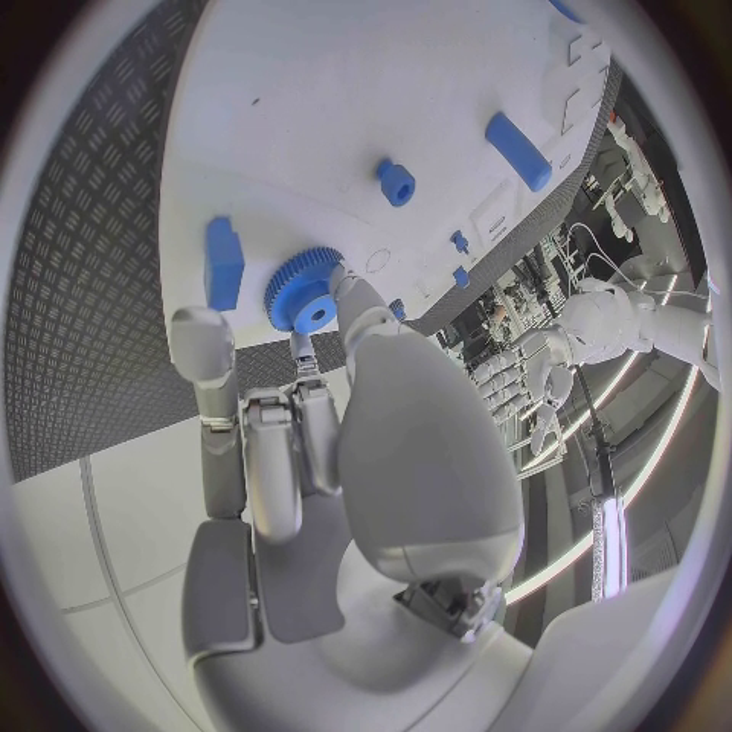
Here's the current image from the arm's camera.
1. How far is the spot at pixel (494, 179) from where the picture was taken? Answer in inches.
Approximately 5.0 inches
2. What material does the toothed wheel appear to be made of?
Blue plastic.
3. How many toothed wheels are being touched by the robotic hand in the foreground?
There is one toothed wheel at the fingers of the hand.
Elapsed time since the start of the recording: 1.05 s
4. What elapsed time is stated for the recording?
The stated elapsed time is 1.05 s.
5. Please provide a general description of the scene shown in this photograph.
A grey and white robotic hand reaches towards a white surface on which several blue parts are placed, and its fingers are at a toothed wheel. Dark textured material borders the white surface. Other robotic equipment and bright strips of light are visible in the background on the right.
